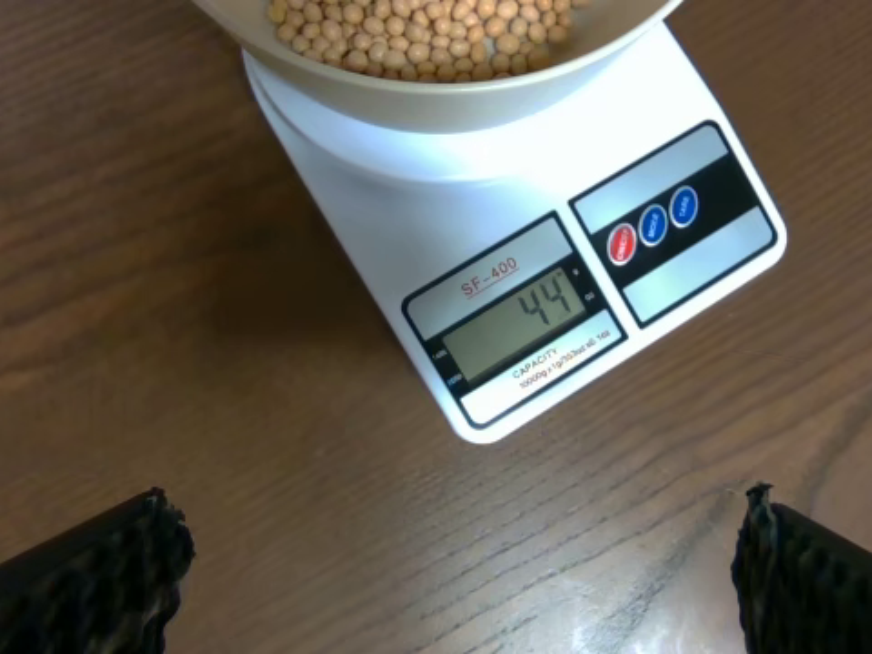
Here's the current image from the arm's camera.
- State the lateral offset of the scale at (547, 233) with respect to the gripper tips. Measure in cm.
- right by 3 cm
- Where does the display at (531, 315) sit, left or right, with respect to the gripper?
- right
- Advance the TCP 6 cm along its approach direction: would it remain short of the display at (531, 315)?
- yep
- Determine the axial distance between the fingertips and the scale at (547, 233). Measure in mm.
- approximately 139 mm
